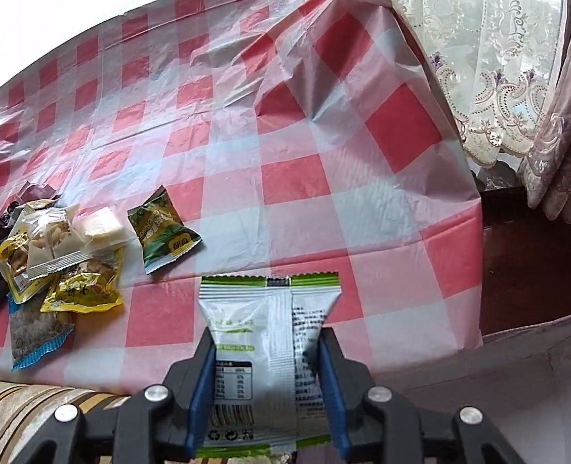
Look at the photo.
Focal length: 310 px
I need to know: is the point at <129, 283> over 50 cm from the camera?
=> no
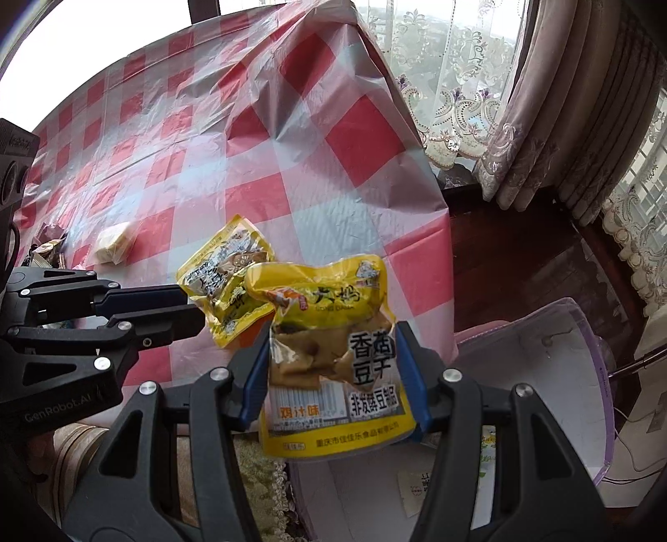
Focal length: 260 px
I need to know: is the point at <258, 258> over 21 cm from the camera?
=> no
